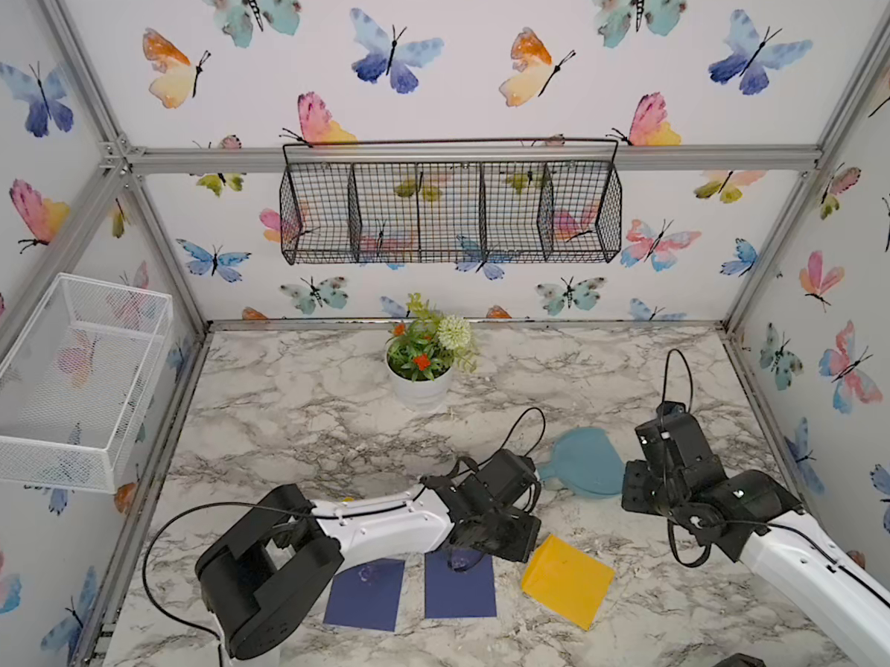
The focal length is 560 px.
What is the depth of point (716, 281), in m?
1.171
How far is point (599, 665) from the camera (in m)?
0.809
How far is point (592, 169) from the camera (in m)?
0.950
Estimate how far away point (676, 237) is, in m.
1.114
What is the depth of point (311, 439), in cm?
105.4
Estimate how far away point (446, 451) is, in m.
1.037
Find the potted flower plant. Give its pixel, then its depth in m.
(423, 350), 0.973 m
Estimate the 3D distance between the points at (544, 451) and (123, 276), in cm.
82.5
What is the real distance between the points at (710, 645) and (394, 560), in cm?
48.6
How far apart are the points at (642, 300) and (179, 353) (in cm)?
101.9
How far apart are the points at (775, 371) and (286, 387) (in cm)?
98.6
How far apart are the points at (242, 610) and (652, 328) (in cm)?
104.3
